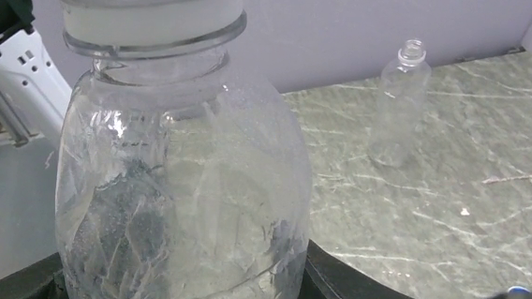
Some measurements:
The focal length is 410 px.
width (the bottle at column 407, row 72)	6.2 centimetres
